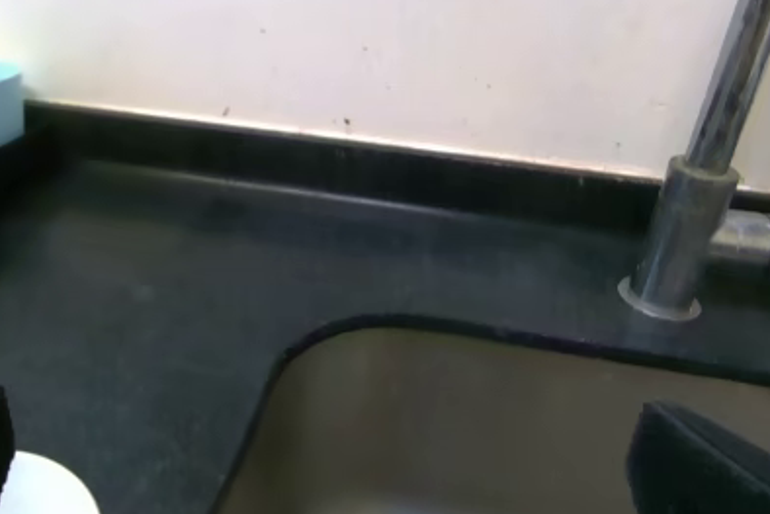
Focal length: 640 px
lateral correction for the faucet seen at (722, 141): right
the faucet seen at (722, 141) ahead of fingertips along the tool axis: 247mm
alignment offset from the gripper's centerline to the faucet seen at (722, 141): right by 206mm; down by 57mm
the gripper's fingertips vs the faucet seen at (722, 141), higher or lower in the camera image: lower
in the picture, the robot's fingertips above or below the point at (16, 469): above
